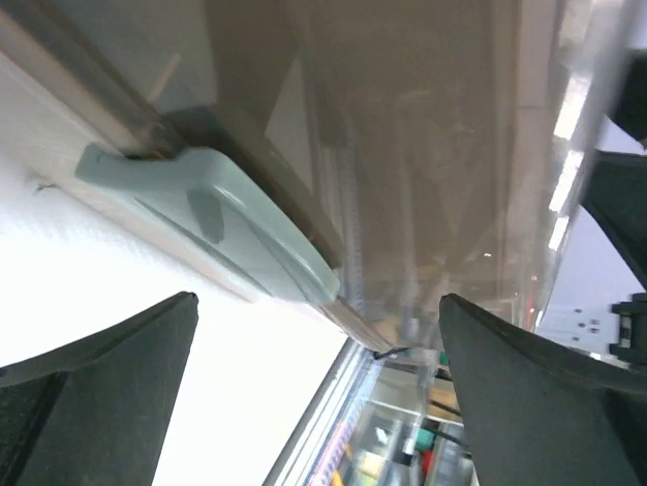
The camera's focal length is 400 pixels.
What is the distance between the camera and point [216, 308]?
0.299 meters
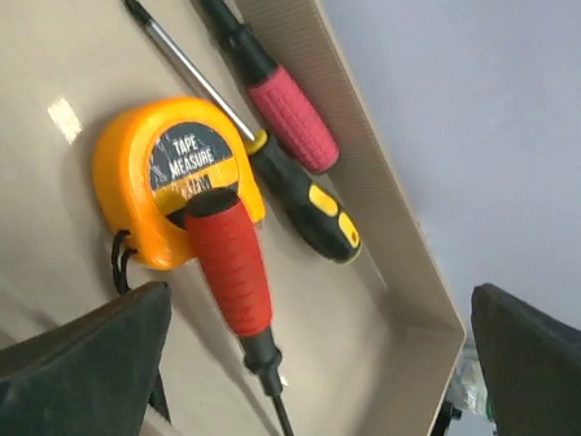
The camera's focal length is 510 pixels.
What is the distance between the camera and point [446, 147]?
0.646 meters
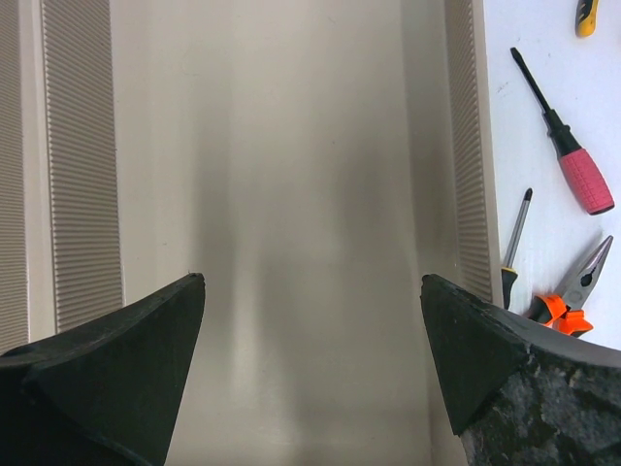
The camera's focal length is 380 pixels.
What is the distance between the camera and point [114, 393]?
0.085 meters
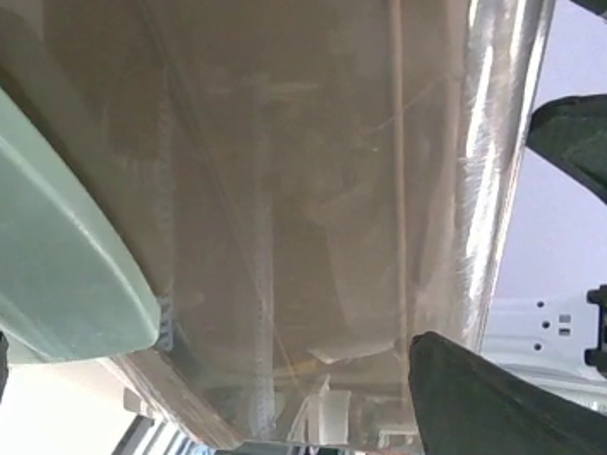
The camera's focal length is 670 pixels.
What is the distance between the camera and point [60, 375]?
0.368 meters
